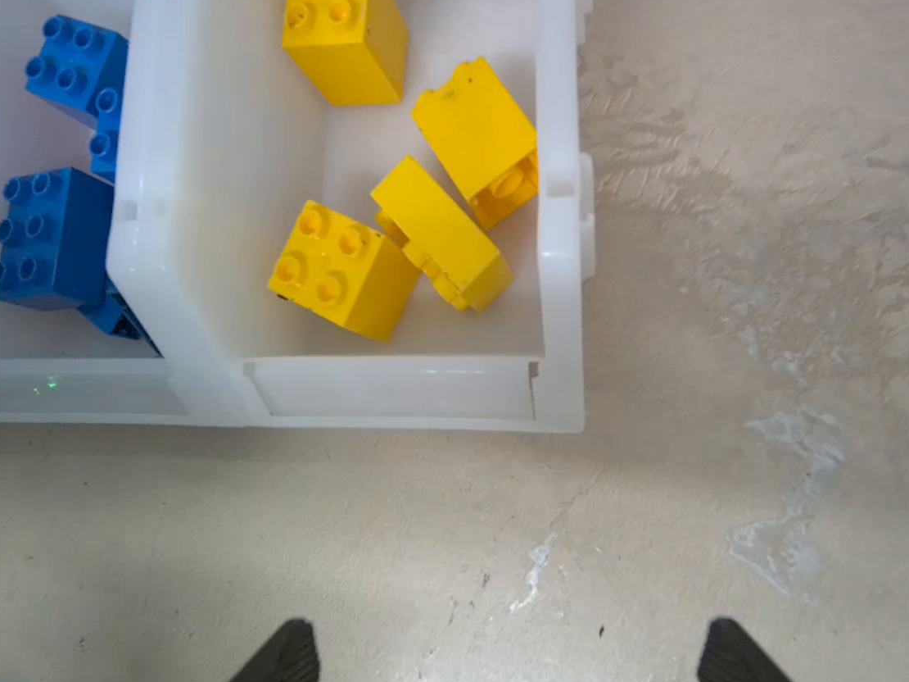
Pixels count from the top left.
Does the distance from the fingertips to the yellow brick near [477, 130], in a straight line, come to at most 8 centimeters? True or false?
False.

Centring the blue lego near [79, 65] horizontally in the frame: does it need to travel right or left?
right

Compared to the yellow lego near [346, 34], does the blue lego near [79, 65] lie to the left or the right in this wrist-camera image?
left

